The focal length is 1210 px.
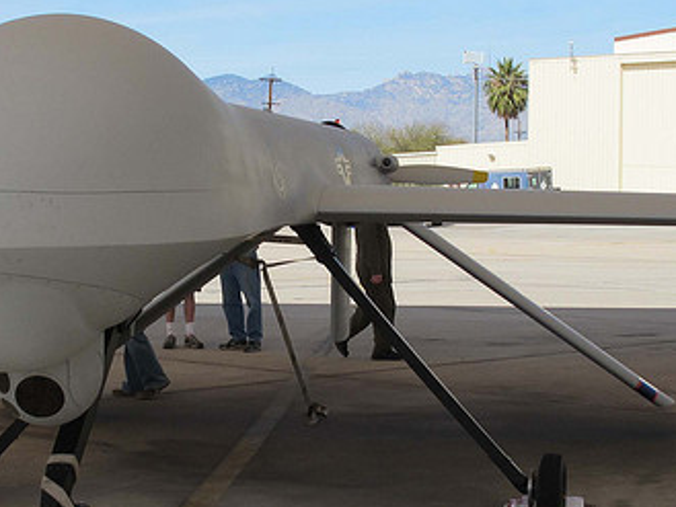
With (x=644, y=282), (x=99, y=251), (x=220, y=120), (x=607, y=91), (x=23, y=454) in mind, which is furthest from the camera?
(x=607, y=91)

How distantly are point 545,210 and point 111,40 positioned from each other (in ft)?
10.00

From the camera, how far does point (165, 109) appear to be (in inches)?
205

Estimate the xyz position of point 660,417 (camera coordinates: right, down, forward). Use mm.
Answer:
(2796, 1435, 10836)

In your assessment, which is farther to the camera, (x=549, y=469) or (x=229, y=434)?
(x=229, y=434)

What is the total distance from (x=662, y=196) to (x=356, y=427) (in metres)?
3.78

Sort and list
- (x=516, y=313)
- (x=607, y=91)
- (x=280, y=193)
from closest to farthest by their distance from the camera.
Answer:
(x=280, y=193) → (x=516, y=313) → (x=607, y=91)

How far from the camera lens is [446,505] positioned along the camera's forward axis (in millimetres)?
7649

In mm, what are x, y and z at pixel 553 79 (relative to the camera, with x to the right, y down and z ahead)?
(12186, -9909, 70861)

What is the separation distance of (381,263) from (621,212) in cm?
519

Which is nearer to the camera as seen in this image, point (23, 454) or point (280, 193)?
point (280, 193)

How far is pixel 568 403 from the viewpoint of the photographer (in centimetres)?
1151

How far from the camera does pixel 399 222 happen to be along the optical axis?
7.99m

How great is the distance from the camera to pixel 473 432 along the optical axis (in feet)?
24.0

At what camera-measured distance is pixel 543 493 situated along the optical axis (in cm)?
711

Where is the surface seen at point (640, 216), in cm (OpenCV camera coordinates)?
(171, -21, 712)

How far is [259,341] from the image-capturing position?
15500mm

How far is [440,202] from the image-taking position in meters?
7.35

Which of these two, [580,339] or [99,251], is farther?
[580,339]

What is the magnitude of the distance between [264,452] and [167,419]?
5.13 feet

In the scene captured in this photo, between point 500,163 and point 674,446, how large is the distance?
67.6 metres

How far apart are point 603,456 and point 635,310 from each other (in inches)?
451

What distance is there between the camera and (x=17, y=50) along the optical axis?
4991 mm
